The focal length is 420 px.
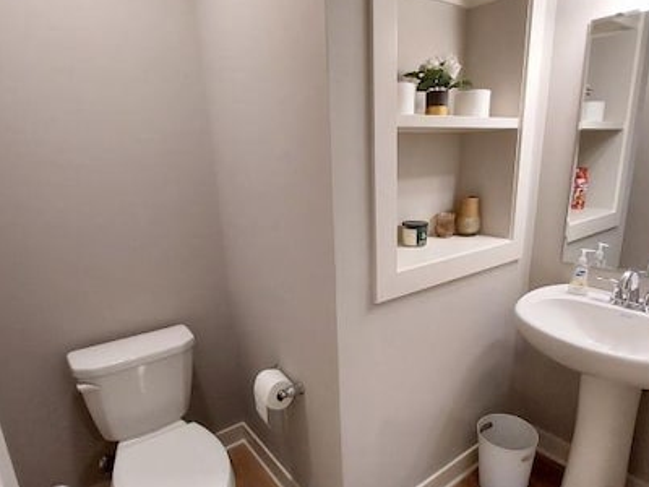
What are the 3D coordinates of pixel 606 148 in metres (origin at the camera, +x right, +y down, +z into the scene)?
(1.05, -0.35, 1.54)

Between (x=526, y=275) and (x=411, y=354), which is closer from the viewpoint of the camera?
(x=411, y=354)

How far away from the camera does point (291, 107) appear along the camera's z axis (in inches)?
48.2

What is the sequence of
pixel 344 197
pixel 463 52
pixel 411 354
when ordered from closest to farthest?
pixel 344 197, pixel 411 354, pixel 463 52

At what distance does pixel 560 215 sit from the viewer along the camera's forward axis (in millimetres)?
1667

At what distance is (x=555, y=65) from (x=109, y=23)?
64.4 inches

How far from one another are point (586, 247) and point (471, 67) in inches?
33.5

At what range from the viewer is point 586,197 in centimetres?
161

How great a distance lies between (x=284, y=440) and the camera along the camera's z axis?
67.2 inches

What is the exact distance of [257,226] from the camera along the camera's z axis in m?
1.56

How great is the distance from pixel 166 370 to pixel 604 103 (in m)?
1.91

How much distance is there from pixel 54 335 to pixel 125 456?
52 centimetres

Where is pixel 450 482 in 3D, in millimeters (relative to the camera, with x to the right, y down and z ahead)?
(546, 1037, 1735)

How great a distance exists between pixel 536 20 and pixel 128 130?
152 cm

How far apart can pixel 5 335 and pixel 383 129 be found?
1455 millimetres

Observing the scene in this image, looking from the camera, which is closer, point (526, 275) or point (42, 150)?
point (42, 150)

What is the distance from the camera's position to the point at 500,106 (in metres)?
1.63

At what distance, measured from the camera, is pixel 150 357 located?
61.0 inches

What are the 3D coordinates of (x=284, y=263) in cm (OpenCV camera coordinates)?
(-13, 7, 142)

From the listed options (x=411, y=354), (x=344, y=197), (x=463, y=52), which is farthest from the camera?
(x=463, y=52)

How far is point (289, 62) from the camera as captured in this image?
3.91ft

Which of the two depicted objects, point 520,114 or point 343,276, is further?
point 520,114

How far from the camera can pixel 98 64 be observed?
59.8 inches
